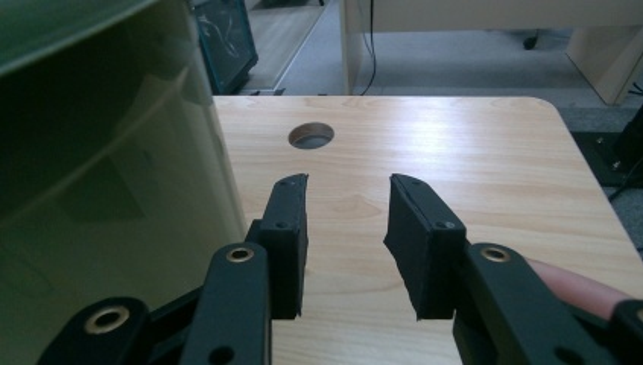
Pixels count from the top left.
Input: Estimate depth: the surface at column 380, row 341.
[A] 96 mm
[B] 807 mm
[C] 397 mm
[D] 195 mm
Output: [D]
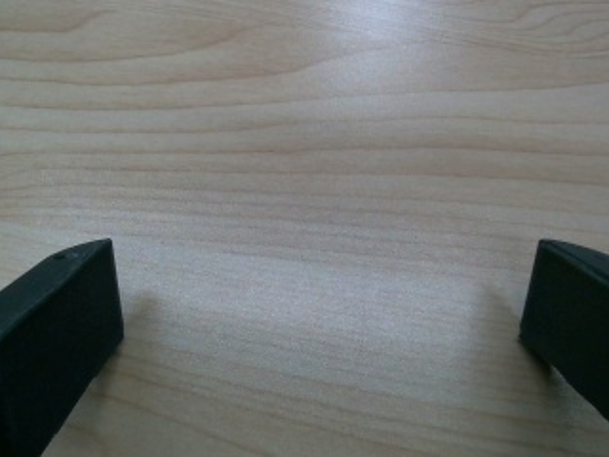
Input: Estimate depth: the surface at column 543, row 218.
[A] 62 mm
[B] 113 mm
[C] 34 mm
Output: [B]
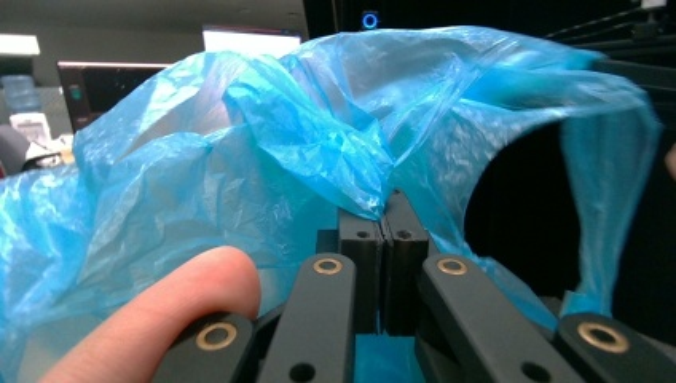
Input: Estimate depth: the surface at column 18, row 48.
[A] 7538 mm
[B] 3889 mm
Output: [B]
